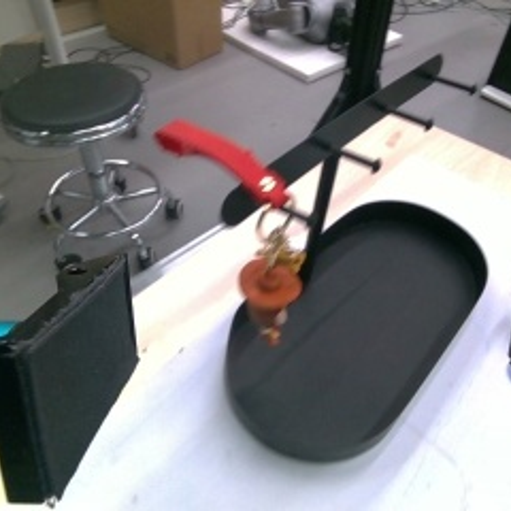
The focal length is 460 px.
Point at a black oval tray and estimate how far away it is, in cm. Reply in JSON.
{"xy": [322, 388], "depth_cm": 38.0}
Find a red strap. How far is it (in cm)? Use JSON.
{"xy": [184, 139], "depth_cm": 26.4}
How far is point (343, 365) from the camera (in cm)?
39.4
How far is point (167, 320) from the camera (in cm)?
42.1
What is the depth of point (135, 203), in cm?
141.4
